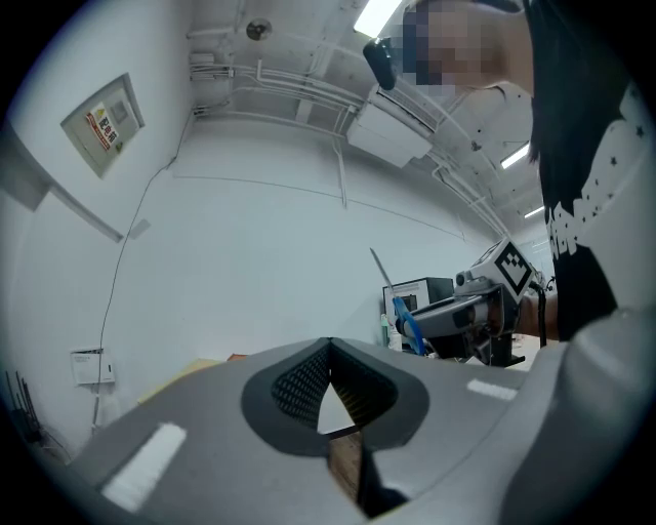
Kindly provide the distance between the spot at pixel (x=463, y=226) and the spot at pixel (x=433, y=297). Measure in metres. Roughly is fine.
Looks like 2.88 metres.
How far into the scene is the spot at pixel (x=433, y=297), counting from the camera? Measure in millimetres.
The depth is 841 millimetres.
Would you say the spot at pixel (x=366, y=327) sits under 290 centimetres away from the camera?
yep
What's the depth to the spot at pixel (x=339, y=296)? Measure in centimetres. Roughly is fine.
Maybe 118 centimetres.
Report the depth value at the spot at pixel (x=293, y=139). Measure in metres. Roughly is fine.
Looks like 1.54 metres.
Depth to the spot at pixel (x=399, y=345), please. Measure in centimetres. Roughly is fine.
Its depth is about 90 centimetres.
